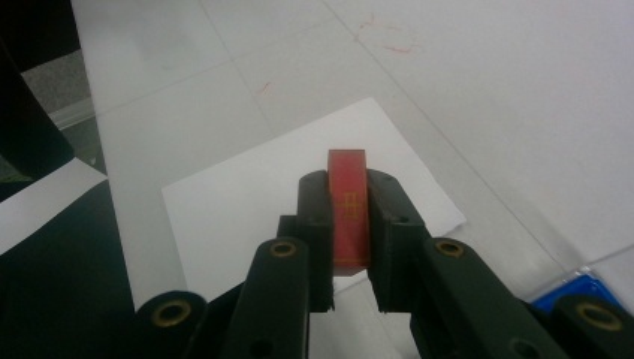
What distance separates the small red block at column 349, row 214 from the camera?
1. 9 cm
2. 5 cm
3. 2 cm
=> 1. 9 cm
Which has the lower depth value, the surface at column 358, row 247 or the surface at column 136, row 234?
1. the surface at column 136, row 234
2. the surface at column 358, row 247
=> 2. the surface at column 358, row 247
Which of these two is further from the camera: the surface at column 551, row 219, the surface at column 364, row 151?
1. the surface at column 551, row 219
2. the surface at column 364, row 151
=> 1. the surface at column 551, row 219
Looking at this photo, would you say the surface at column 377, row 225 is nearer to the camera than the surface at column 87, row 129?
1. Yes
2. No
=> 1. Yes
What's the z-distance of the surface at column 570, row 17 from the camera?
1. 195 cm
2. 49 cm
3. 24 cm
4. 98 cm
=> 3. 24 cm
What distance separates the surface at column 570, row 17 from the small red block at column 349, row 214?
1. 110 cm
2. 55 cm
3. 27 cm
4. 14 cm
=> 3. 27 cm
